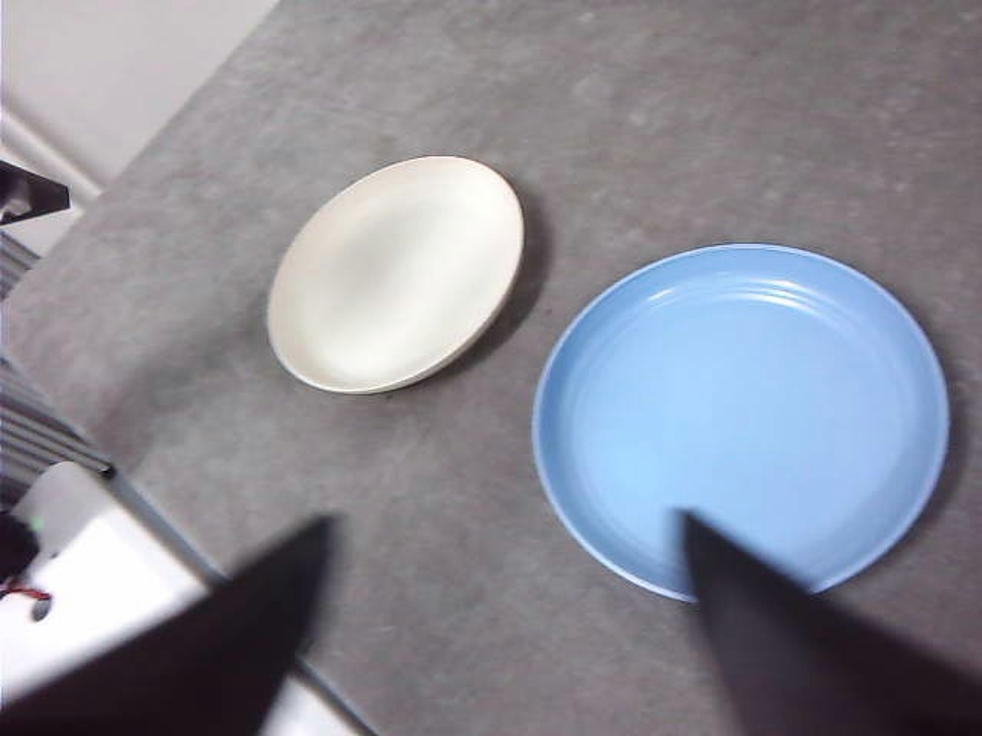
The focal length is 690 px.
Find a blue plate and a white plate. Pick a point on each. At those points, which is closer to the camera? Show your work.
Blue plate: pixel (743, 413), depth ≈ 36.7 cm
White plate: pixel (399, 273), depth ≈ 51.5 cm
Compare the depths: 36.7 < 51.5
Closer to the camera: blue plate
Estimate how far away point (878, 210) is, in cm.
39.9
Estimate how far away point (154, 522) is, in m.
0.495
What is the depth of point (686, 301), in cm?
40.6
